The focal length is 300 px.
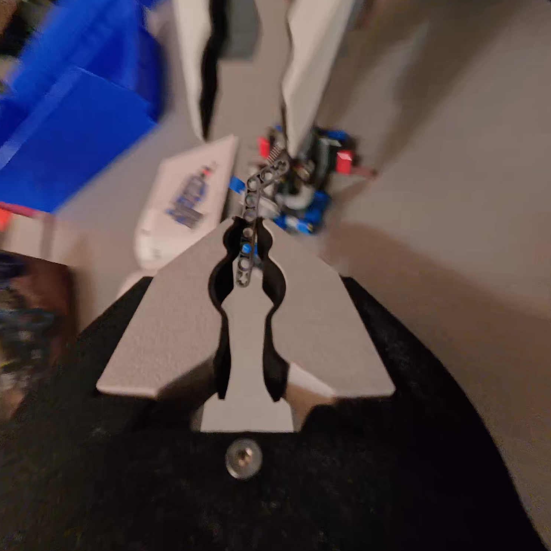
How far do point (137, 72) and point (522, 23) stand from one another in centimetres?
34.4

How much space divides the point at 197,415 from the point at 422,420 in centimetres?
17.5

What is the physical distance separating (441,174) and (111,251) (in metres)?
0.34

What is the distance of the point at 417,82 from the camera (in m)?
0.20

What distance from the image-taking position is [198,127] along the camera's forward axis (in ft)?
0.49

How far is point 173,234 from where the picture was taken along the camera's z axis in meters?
0.27

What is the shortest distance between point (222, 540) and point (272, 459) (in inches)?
0.50

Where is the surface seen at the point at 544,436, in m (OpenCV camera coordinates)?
(0.110, 0.066, 0.144)

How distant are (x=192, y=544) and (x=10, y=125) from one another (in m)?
0.65

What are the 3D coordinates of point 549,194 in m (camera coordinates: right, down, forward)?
(0.132, -0.041, 0.159)

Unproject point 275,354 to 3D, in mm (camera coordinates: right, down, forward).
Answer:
(-1, 18, 74)

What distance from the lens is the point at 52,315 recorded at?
0.32 m

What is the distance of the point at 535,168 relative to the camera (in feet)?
0.54

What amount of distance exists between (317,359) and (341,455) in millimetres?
23

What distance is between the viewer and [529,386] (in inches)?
5.87

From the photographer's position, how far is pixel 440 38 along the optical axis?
7.89 inches

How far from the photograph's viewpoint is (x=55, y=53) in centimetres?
39.8

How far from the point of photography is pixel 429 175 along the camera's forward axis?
0.19m
